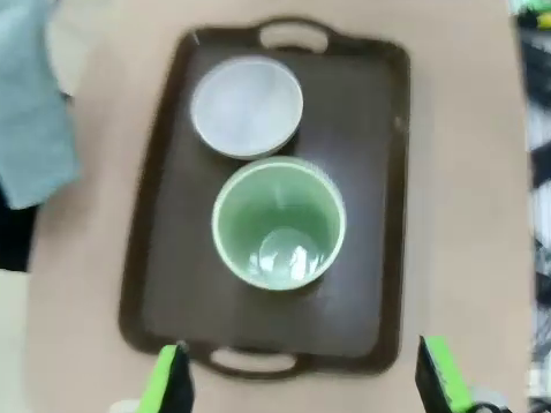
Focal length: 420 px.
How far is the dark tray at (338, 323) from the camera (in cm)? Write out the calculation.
Real size ≈ 28.4 cm
Edges: (138, 191), (404, 203)
Size in the image = √((404 - 138)² + (203 - 191)²) = 266 px
Distance from the camera = focal length × real size / size in the image = 420 × 28.4 / 266 = 44.8 cm
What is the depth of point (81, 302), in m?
0.407
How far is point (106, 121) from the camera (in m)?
0.456
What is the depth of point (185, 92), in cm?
46.4
